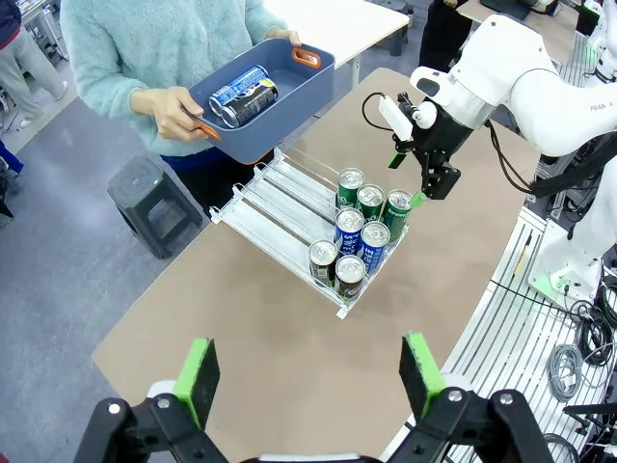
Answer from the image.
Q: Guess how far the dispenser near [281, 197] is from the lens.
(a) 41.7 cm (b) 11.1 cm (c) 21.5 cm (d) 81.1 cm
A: (d)
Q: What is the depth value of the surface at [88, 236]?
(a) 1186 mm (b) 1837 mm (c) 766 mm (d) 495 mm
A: (b)
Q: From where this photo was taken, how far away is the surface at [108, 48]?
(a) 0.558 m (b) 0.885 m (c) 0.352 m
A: (a)
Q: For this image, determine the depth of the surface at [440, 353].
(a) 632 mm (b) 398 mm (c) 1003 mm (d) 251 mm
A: (a)
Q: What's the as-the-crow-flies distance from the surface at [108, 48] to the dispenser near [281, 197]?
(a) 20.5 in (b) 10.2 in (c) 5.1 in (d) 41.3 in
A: (a)
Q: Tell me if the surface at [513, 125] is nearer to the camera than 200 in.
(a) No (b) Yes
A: (b)
